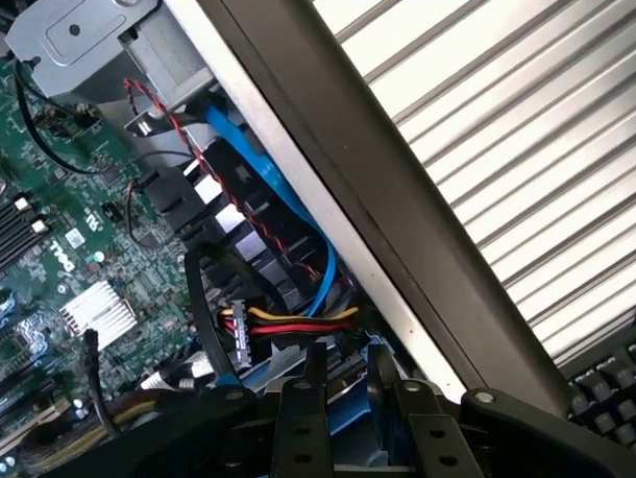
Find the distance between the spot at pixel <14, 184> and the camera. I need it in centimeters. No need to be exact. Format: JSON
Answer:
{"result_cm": 32}
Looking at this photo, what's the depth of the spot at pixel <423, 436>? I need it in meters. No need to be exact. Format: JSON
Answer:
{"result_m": 0.08}
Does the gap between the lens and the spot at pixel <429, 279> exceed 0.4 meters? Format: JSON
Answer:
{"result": false}
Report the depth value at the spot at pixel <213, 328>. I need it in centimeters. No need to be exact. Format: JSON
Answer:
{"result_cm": 16}
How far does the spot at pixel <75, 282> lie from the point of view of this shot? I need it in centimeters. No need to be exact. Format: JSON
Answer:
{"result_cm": 33}
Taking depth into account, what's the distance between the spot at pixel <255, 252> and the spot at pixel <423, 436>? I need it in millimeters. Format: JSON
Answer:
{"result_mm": 170}
